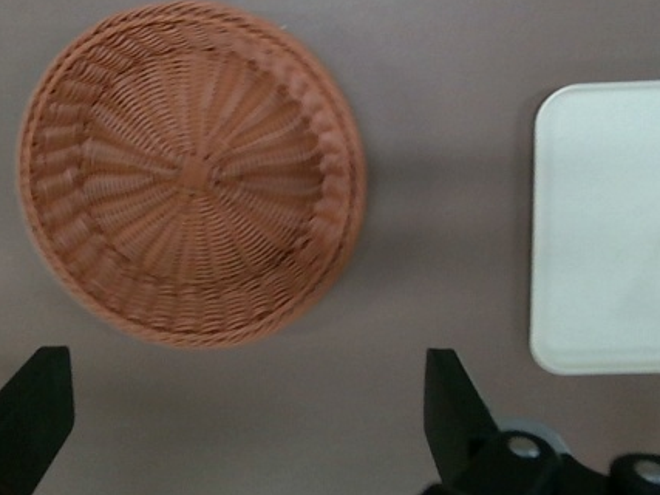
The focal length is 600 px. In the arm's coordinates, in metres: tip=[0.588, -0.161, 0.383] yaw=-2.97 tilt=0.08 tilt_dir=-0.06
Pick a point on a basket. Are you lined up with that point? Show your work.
Basket: at (195, 172)
Where the gripper would land: (313, 162)
Offset right in the image ≈ -0.105 m
Offset up in the image ≈ -0.009 m
Image right, in the arm's axes = (cos(yaw), sin(yaw)) = (cos(-2.97), sin(-2.97)) = (-0.985, -0.171)
Image up, in the arm's axes = (-sin(yaw), cos(yaw)) = (0.171, -0.985)
Move = offset right · image right + offset up · image up = -0.105 · (-0.985, -0.171) + (-0.009) · (0.171, -0.985) = (0.102, 0.027) m
Goal = tip + move = (0.588, -0.161) + (0.102, 0.027) = (0.690, -0.134) m
Length of the move = √(0.102² + 0.027²) = 0.106 m
Lined up (within 0.02 m)? 0.106 ≥ 0.02, so no
